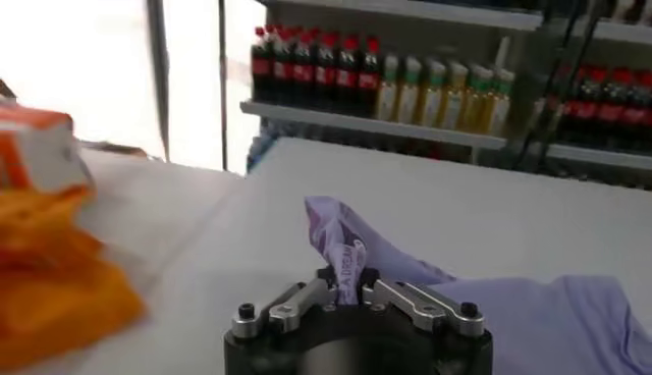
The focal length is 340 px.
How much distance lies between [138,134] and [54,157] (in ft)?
6.124

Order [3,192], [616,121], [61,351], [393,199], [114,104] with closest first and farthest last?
[61,351] < [3,192] < [393,199] < [616,121] < [114,104]

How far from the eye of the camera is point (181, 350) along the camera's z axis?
23.1 cm

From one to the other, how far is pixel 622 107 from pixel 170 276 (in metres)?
1.339

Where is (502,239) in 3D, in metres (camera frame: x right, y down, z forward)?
(0.211, 0.056, 0.400)

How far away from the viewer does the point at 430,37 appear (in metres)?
1.291

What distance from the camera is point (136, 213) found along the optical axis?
0.369 m

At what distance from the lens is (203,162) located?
2.011 m

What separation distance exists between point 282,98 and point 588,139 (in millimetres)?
1023

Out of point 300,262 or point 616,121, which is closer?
point 300,262

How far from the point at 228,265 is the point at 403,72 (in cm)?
96.6

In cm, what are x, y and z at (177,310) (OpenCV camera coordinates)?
(-11.6, 9.1, 26.1)

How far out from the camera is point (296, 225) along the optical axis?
0.382 m

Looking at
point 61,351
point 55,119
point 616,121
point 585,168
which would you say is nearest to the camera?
point 61,351

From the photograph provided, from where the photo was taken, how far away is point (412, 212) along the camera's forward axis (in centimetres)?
43.6

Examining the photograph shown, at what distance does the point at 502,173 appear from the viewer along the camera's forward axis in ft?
1.942

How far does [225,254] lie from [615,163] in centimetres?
129.4

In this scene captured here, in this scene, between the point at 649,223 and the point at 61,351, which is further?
the point at 649,223

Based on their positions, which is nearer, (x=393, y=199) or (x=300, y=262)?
(x=300, y=262)

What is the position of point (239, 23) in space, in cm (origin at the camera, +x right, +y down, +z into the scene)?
(-38.9, -76.0, 150.7)

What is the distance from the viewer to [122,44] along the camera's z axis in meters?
1.758

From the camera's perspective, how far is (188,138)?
1.953m

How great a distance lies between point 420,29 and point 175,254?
4.221ft
